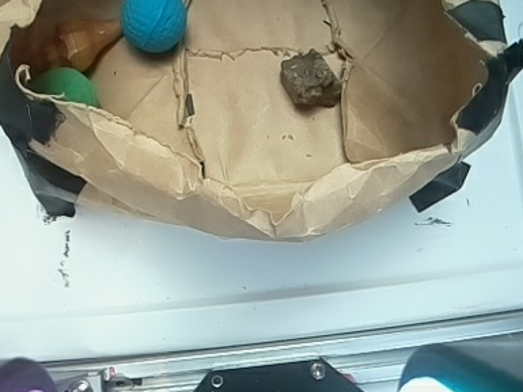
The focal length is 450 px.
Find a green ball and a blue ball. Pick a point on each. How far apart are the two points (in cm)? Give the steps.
Green ball: pixel (67, 83), depth ≈ 25.9 cm
Blue ball: pixel (154, 11), depth ≈ 25.7 cm
Gap across the image ≈ 6.6 cm
Depth gap = 25.9 − 25.7 = 0.2 cm
Total distance = √(gap across the image² + depth gap²) = √(6.6² + 0.2²) = 6.6 cm
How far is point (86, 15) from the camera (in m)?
0.296
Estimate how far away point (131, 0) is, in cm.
25.9
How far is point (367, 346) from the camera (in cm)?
27.6
